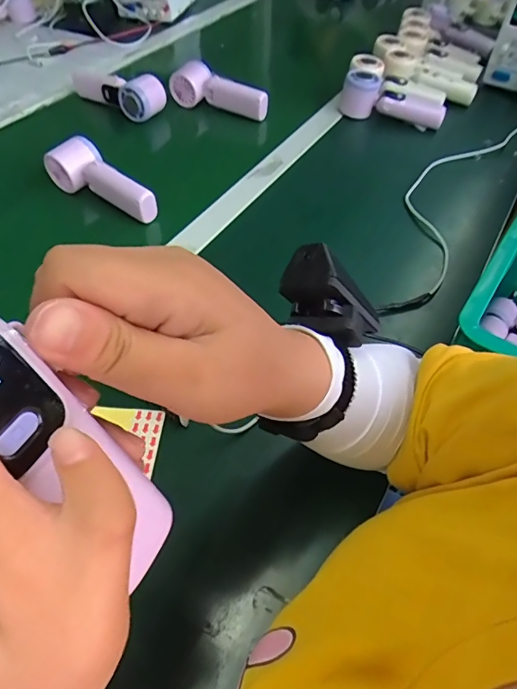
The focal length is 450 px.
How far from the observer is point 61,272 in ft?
0.443

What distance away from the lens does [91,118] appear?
794 millimetres

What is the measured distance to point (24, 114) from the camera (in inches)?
30.12

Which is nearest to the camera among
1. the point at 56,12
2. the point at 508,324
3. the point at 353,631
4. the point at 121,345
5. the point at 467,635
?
the point at 121,345

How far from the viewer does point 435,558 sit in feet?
0.698

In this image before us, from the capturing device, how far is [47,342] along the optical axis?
5.05 inches

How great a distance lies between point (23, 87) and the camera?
2.601 ft

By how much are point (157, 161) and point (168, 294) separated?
759 millimetres

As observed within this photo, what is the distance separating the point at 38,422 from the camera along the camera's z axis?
124 millimetres

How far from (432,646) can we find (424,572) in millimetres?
30

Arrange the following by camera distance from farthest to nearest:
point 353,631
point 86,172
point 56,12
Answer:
point 56,12
point 86,172
point 353,631

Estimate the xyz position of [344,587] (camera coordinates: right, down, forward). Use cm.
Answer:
(4.6, 13.0, 24.1)

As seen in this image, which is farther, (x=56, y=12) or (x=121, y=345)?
(x=56, y=12)

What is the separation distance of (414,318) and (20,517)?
1.478 ft

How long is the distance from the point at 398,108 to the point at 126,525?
80.2cm

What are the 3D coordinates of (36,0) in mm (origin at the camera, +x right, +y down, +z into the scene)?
(-496, -771, 1005)

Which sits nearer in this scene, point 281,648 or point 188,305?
point 188,305

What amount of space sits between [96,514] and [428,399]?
231mm

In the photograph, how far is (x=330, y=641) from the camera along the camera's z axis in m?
0.222

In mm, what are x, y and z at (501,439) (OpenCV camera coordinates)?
(124, 49, 229)

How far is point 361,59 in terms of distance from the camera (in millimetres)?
771

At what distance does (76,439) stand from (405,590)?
0.178 m

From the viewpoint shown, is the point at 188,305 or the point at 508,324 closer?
the point at 188,305
